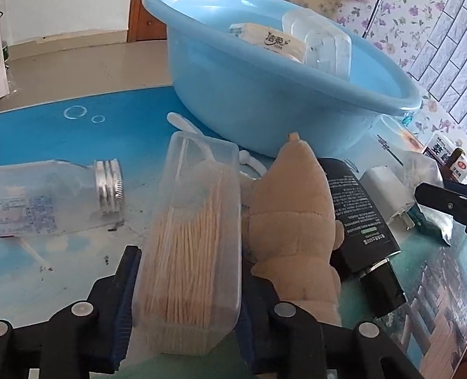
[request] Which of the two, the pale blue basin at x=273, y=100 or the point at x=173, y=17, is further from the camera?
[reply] The more distant is the pale blue basin at x=273, y=100.
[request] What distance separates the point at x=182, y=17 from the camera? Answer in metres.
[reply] Depth: 0.141 m.
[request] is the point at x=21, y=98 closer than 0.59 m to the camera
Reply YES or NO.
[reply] NO
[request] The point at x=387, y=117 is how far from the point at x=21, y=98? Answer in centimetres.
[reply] Straight line: 125.3 cm.
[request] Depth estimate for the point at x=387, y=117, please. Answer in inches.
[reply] The point at x=387, y=117 sits about 15.4 in away.
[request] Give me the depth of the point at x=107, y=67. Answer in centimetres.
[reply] 120.7 cm, roughly.
